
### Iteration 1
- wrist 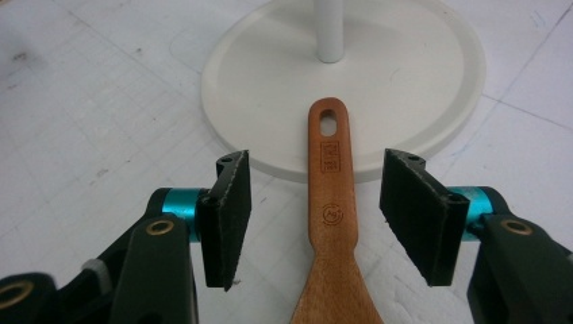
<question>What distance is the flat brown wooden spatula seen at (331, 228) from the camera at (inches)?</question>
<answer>5.7 inches</answer>
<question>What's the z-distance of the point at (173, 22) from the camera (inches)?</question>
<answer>12.3 inches</answer>
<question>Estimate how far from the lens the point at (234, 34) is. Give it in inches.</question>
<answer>10.2 inches</answer>
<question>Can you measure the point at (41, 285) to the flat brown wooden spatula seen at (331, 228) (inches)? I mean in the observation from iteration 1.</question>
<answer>4.5 inches</answer>
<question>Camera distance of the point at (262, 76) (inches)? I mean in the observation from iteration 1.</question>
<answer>8.8 inches</answer>

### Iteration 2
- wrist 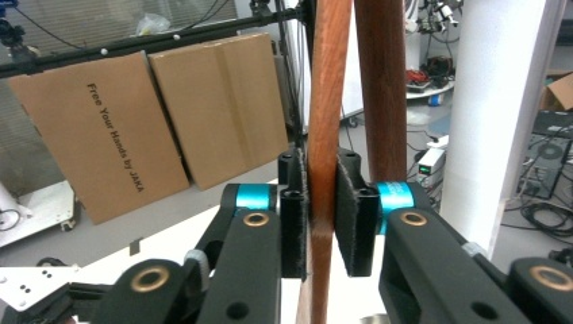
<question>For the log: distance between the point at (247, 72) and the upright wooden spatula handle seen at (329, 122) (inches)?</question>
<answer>76.9 inches</answer>
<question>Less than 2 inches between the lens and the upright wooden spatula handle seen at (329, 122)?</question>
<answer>nope</answer>
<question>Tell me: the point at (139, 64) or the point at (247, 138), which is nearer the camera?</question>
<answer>the point at (139, 64)</answer>
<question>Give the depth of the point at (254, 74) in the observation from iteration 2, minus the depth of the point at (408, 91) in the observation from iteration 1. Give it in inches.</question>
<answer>69.7 inches</answer>
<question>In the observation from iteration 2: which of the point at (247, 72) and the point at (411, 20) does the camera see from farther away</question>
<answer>the point at (411, 20)</answer>
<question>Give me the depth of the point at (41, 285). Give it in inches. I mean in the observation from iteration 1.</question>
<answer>2.0 inches</answer>
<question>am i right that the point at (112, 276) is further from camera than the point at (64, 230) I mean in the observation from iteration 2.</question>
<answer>nope</answer>
